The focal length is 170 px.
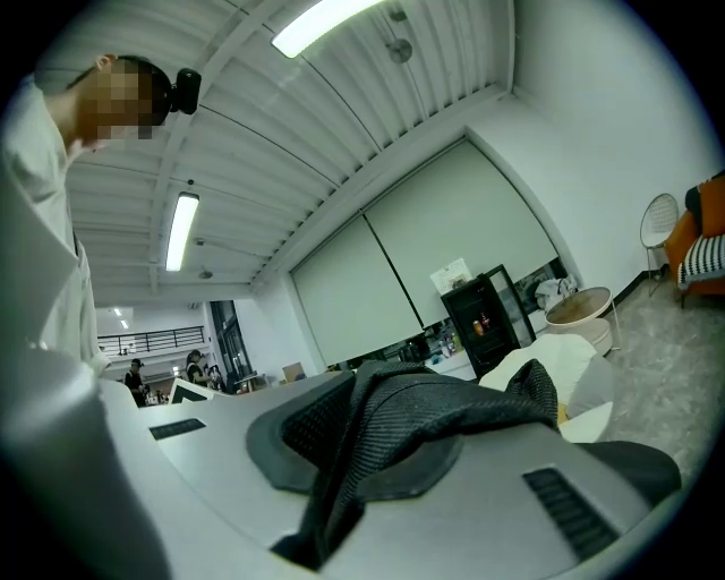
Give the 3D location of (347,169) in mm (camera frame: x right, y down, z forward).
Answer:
(-156, -1488, 1936)

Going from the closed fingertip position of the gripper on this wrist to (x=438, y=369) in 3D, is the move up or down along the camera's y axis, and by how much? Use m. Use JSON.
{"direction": "down", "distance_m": 0.854}

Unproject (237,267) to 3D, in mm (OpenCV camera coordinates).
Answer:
(-2188, -320, 2679)

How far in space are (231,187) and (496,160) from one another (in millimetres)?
2934

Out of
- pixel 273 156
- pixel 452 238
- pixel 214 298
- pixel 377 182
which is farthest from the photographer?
pixel 214 298

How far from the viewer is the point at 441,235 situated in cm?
180.8

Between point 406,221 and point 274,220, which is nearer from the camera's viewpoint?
point 406,221

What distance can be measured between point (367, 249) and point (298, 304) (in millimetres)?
1556

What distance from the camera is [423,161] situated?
6.040 ft

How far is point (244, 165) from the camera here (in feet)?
4.235

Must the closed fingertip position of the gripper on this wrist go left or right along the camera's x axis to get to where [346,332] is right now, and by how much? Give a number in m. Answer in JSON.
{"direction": "left", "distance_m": 0.191}

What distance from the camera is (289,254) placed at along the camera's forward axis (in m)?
2.678

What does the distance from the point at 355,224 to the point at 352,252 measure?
0.400 metres

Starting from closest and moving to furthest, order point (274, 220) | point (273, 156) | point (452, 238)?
point (273, 156), point (452, 238), point (274, 220)

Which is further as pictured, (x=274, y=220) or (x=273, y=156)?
(x=274, y=220)

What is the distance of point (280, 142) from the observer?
1258 mm

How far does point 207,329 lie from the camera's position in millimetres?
5590

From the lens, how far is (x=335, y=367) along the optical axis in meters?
2.676

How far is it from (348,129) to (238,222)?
5.700 feet

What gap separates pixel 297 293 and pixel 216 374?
5.928 metres

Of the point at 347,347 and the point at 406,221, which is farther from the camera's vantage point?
the point at 347,347

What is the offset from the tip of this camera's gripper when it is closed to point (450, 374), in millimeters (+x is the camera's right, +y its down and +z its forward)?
(968, 887, 1462)

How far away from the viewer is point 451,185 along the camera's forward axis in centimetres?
171.5

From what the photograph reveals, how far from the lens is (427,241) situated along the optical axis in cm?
188.8

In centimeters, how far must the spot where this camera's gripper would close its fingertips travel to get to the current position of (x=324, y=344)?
279.5

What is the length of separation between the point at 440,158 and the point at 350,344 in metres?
2.832

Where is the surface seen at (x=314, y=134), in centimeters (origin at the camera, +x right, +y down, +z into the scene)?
(-44.5, -149.9, 133.2)
